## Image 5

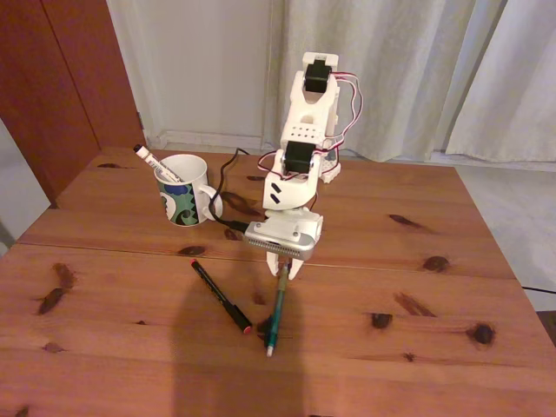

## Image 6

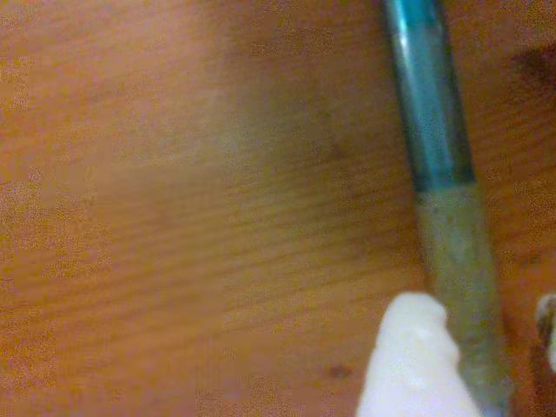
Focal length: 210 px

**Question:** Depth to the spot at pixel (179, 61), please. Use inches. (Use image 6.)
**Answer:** That's 2.9 inches.

